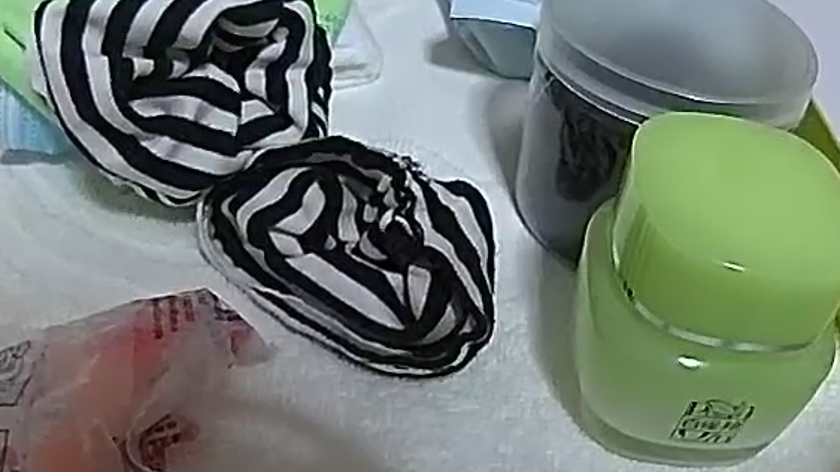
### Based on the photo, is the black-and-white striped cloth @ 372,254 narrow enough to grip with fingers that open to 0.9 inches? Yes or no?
No

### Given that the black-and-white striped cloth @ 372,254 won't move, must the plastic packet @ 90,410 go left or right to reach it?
right

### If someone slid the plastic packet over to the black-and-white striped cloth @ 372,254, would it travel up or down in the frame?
up

